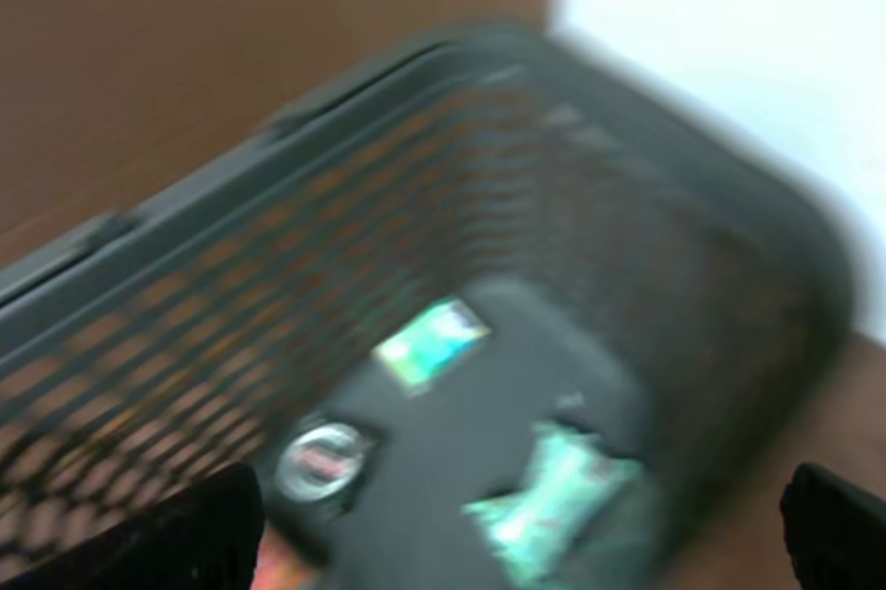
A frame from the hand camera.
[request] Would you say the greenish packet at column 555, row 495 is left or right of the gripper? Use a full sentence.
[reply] The greenish packet at column 555, row 495 lies to the gripper's right.
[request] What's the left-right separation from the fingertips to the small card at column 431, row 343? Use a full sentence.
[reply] The sideways correction needed to align the end effector with the small card at column 431, row 343 is 8cm to the left.
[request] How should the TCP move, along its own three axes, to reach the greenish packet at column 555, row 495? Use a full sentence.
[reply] Measured from the fingertips in the tool frame, the greenish packet at column 555, row 495 lies 3cm to the right, 24cm down and 24cm forward.
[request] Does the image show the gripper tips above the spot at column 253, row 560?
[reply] Yes.
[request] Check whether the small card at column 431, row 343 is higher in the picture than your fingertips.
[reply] Yes.
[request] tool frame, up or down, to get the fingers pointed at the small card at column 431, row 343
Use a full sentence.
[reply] In gripper coordinates, pointing straight at the small card at column 431, row 343 requires the gripper to move down.
